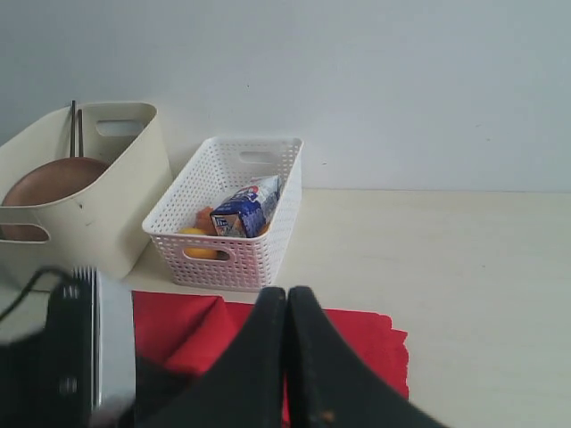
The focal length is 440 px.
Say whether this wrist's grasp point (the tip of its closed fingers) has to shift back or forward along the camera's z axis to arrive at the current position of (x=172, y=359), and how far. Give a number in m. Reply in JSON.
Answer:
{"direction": "forward", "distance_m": 0.300}

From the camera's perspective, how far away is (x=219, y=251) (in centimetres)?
49.0

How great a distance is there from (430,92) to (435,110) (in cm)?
2.5

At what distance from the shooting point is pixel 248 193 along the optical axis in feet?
1.742

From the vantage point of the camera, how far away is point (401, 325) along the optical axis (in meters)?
0.440

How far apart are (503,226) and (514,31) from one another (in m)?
0.225

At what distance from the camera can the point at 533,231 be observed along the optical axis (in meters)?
0.533

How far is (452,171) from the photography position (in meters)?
0.601

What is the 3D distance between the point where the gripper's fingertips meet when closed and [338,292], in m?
0.374

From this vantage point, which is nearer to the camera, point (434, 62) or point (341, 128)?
point (434, 62)

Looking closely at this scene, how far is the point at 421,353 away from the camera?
41.3 cm

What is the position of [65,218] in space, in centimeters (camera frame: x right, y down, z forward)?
(-22.3, 2.2, 45.4)

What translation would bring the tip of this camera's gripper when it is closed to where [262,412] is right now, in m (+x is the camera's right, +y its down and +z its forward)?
(-0.005, -0.003, -0.056)

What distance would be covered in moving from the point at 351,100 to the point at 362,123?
3.6 centimetres

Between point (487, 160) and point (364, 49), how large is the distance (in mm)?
222

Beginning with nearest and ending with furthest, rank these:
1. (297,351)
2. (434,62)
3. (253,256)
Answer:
(297,351)
(253,256)
(434,62)

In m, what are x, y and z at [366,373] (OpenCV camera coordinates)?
(0.014, 0.031, 0.077)

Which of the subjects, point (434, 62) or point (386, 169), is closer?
point (434, 62)

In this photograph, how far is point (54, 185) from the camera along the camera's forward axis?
22.17 inches

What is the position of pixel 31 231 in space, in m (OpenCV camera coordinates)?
(-0.269, 0.037, 0.474)

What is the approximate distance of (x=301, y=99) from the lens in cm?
57.9

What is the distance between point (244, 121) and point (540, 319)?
42.0 cm

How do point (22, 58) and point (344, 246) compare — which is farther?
point (22, 58)

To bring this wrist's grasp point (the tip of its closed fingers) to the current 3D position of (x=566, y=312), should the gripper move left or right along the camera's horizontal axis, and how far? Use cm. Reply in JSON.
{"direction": "right", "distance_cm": 27.6}

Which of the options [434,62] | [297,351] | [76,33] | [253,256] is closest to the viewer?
[297,351]

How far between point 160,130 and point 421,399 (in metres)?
0.432

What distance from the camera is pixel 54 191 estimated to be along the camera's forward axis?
21.97 inches
